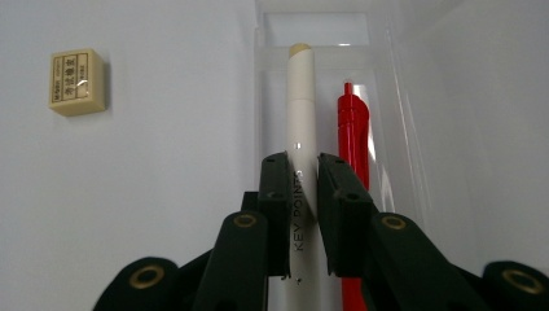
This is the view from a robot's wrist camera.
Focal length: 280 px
distance camera to the red pen located at (x=352, y=130) ... 5.6 inches.
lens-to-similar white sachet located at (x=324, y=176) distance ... Not in this picture.
